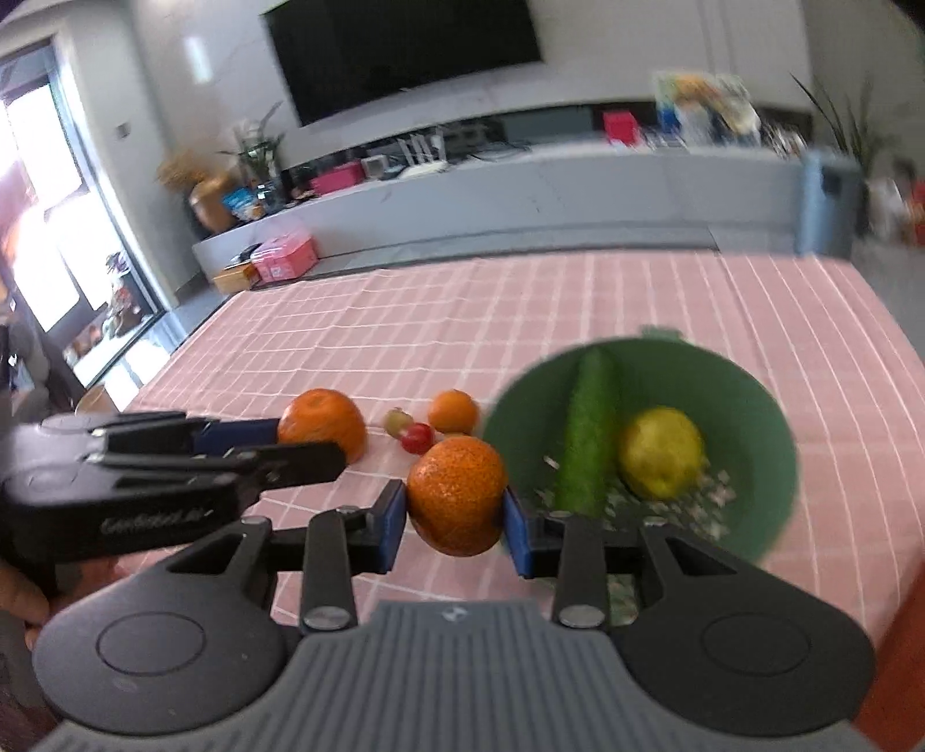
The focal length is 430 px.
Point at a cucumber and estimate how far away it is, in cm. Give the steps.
Position in the image: (586, 427)
Edges: (565, 428), (618, 437)
Size in pixels = sqrt((618 - 565)^2 + (437 - 428)^2) = 54 px
True size ≈ 3.5 cm
Depth = focal length * true size / size in pixels = 430 * 3.5 / 54 = 27.9 cm
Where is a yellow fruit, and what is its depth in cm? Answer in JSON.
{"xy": [661, 453], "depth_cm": 24.1}
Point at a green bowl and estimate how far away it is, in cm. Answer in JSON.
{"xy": [768, 416], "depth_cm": 21.6}
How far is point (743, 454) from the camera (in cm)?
24.4
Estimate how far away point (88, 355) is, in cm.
249.3
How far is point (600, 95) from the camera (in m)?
1.406
